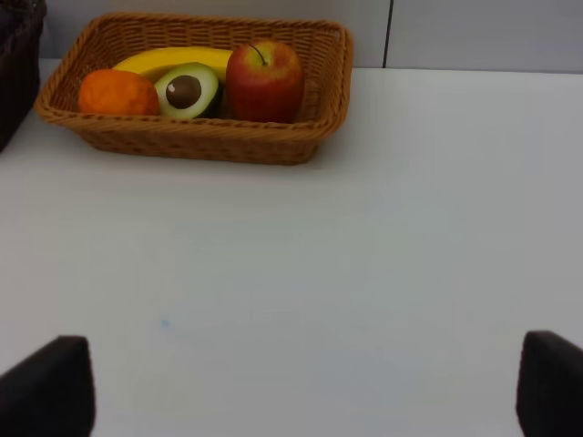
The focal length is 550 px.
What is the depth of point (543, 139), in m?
0.613
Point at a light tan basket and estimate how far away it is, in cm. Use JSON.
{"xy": [196, 145], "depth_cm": 55.2}
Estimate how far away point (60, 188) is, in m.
0.542
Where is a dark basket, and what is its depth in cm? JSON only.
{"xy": [16, 74], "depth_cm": 56.4}
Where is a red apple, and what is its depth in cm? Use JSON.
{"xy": [265, 81], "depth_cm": 54.2}
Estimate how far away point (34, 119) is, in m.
0.611
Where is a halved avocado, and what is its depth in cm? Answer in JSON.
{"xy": [187, 89], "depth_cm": 57.3}
